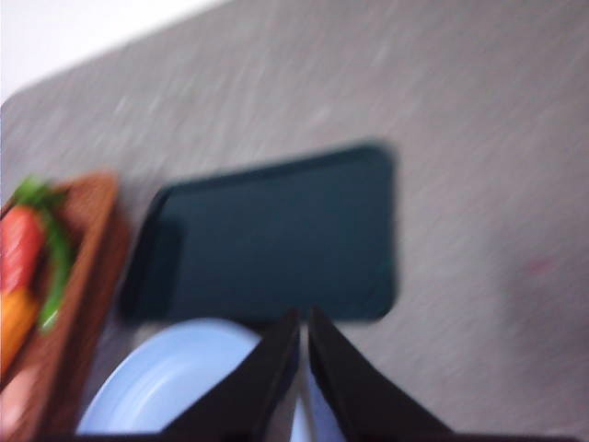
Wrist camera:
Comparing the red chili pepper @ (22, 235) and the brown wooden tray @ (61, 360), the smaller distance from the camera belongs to the brown wooden tray.
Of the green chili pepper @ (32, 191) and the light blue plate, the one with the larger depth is the green chili pepper.
